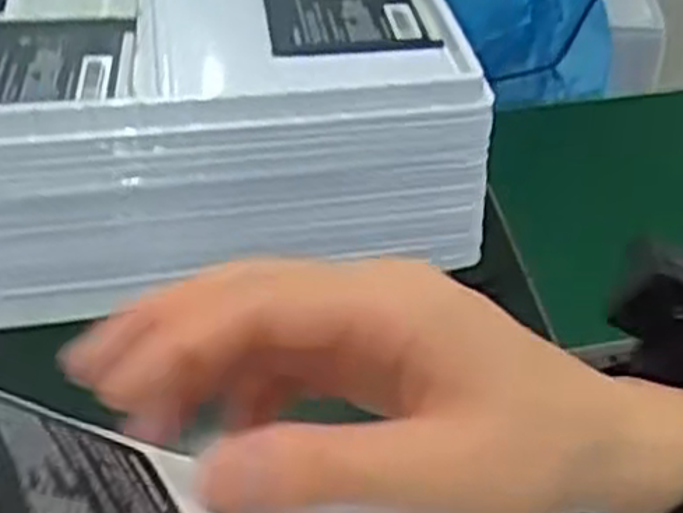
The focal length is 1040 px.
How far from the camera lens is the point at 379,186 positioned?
1.798 feet

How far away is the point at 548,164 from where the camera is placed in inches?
47.64

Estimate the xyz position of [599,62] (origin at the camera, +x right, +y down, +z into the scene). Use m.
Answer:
(0.324, -0.244, 1.275)

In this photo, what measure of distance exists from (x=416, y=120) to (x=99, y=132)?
0.502 feet

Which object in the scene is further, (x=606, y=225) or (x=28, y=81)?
(x=606, y=225)

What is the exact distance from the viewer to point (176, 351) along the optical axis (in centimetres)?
27.0

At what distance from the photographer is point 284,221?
55.3 centimetres

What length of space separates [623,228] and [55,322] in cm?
87.2

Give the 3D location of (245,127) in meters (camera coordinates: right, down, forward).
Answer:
(-0.046, -0.063, 0.513)

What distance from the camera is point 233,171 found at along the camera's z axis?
529 mm

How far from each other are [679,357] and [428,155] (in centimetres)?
23.6

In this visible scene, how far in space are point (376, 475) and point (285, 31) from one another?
353 millimetres

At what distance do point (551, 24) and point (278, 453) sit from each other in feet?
3.512

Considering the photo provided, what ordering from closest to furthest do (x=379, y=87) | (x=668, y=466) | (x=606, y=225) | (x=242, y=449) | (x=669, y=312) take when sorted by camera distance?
1. (x=242, y=449)
2. (x=668, y=466)
3. (x=669, y=312)
4. (x=379, y=87)
5. (x=606, y=225)

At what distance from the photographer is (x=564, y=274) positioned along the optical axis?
4.202 feet

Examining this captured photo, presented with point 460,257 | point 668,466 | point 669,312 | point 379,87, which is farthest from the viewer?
point 460,257

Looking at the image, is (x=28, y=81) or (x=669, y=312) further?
(x=28, y=81)

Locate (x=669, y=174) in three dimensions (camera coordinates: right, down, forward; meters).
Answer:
(0.396, -0.100, 1.219)

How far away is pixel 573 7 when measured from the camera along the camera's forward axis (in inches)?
49.65

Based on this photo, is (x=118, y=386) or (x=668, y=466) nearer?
(x=118, y=386)

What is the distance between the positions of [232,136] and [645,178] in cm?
83.1

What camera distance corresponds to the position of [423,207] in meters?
0.561

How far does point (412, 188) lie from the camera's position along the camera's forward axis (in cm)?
55.1
